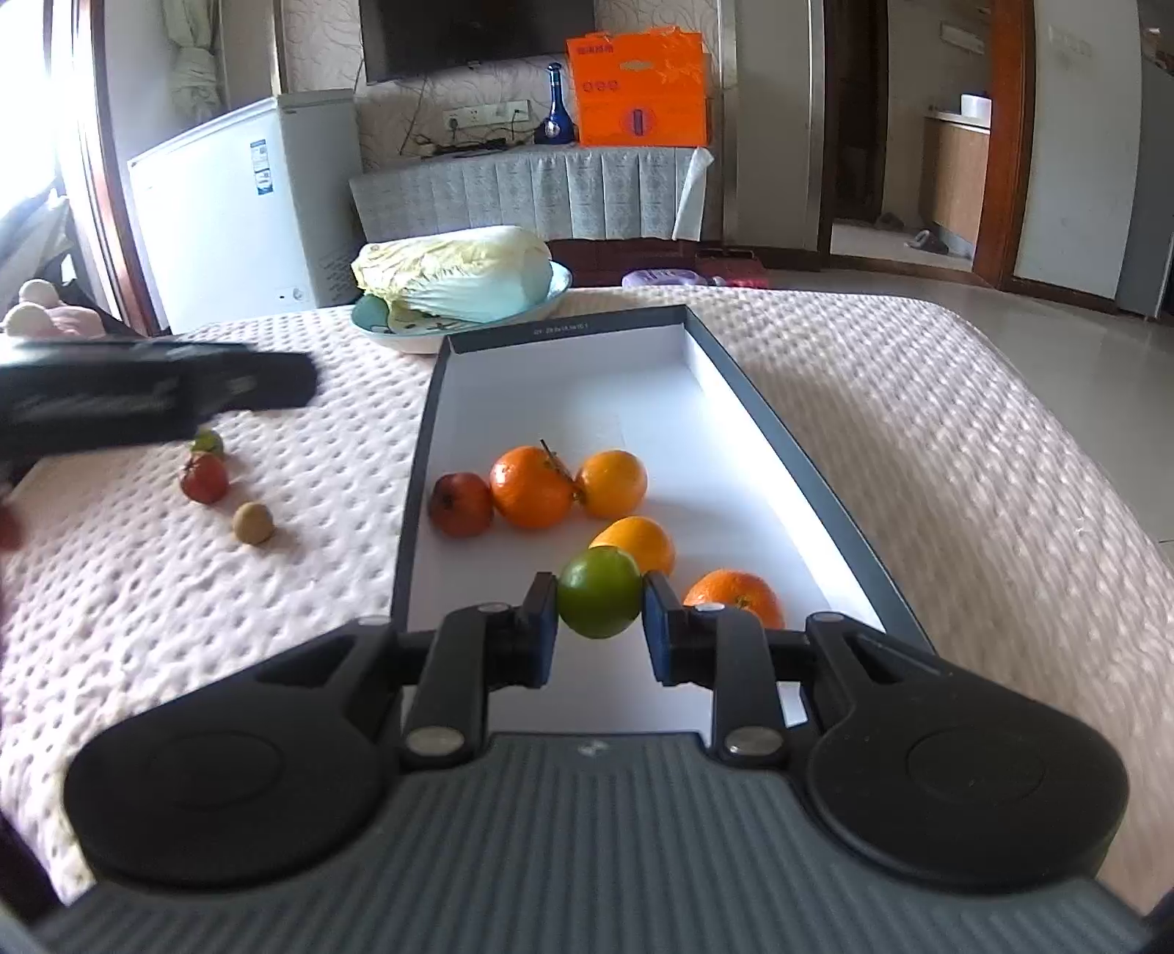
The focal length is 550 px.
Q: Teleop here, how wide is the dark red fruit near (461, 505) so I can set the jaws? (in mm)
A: 30 mm
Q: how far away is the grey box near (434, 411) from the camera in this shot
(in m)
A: 0.30 m
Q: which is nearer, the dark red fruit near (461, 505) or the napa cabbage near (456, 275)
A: the dark red fruit
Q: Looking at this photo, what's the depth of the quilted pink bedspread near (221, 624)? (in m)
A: 0.21 m
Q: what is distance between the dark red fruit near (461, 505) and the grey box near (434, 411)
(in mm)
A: 78 mm
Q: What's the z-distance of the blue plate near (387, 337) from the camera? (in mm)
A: 398 mm
